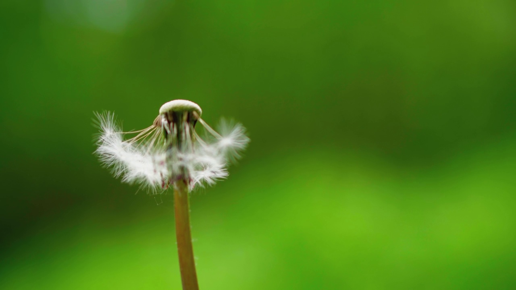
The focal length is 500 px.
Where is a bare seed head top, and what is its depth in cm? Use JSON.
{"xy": [180, 106], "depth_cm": 12.5}
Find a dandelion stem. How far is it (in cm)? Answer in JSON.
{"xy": [184, 236], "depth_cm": 12.3}
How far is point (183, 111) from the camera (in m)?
0.13
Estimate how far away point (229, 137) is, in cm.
16.7
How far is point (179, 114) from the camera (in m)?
0.13
